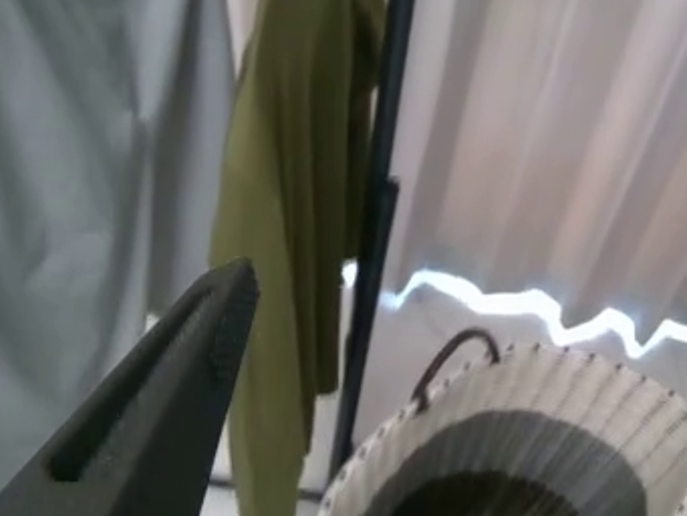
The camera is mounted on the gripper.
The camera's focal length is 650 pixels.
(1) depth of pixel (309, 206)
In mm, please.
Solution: About 490 millimeters from the camera.
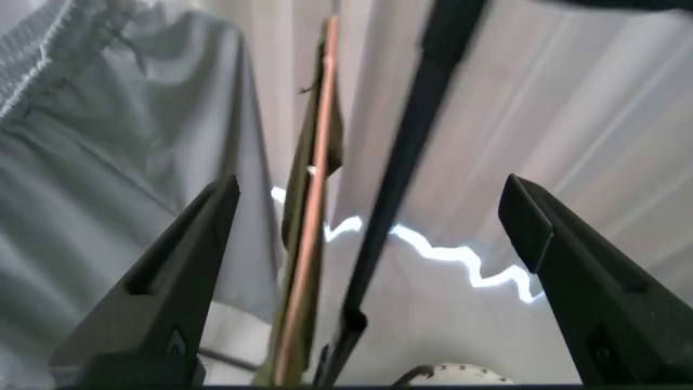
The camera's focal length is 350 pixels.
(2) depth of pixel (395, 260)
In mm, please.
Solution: About 1287 millimeters from the camera.
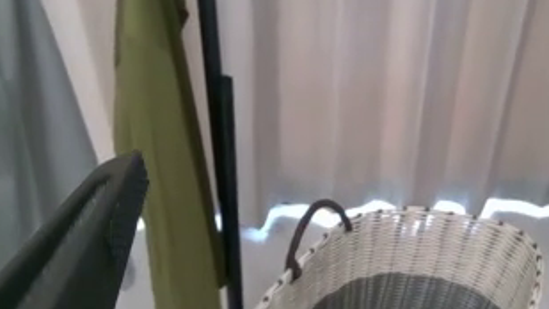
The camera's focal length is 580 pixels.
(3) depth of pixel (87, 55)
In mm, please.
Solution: About 1394 millimeters from the camera.
